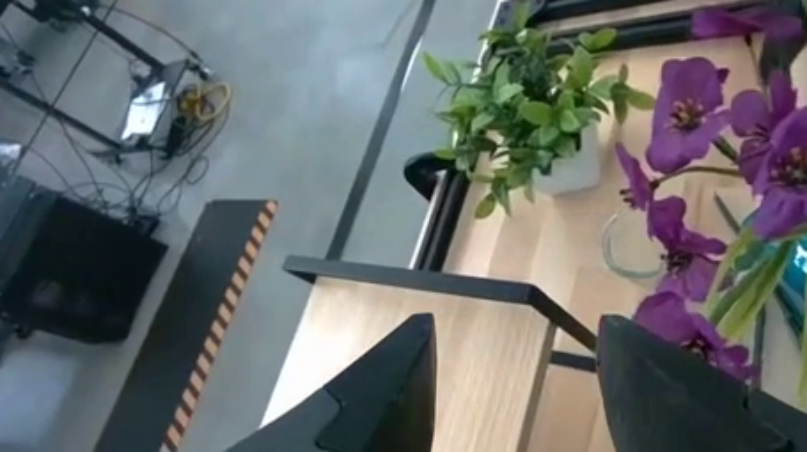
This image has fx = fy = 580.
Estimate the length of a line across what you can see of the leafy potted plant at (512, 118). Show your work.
Physical size ≈ 14.3 cm
Edge pixels: (451, 141), (624, 77)
Size in pixels = √((624 - 451)² + (141 - 77)²) = 184 px
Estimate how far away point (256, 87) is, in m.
2.80
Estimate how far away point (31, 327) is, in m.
2.16
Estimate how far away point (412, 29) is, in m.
2.34
